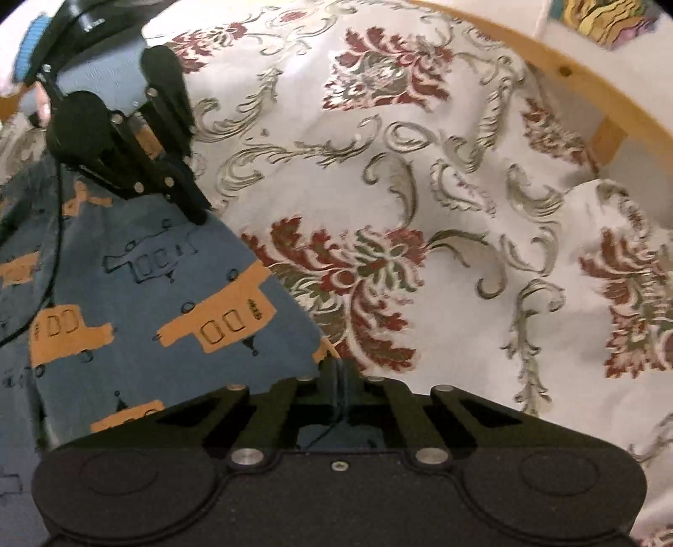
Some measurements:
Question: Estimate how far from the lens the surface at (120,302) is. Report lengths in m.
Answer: Looks like 0.184 metres.

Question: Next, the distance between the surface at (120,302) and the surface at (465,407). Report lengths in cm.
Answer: Around 22.0 centimetres.

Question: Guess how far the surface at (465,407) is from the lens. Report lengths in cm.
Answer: About 7.6 centimetres from the camera.

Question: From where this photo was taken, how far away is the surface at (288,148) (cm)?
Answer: That's 30.4 centimetres.

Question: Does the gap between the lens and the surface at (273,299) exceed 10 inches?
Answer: no

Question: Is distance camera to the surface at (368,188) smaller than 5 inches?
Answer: no

